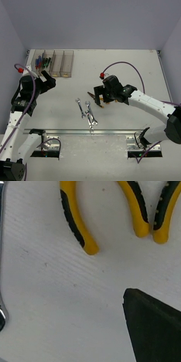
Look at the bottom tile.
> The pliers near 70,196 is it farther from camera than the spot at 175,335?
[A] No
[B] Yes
B
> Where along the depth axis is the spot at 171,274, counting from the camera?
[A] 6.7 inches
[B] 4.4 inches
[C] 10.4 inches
C
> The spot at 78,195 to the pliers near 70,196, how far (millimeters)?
14 millimeters
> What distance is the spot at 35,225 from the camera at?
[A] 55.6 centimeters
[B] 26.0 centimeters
B
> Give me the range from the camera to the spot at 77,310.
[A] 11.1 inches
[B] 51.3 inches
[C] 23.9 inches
A
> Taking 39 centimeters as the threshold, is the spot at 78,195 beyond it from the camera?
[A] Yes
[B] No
B
